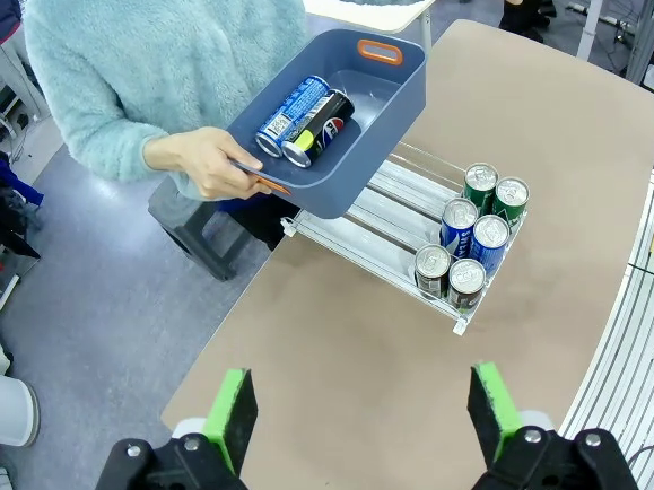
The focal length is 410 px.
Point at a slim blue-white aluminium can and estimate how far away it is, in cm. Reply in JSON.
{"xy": [279, 128], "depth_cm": 54.7}
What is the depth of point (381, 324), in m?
0.670
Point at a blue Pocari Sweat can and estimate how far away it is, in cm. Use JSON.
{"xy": [460, 210], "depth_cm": 57.5}
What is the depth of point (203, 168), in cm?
47.3
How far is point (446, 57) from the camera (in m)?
0.904
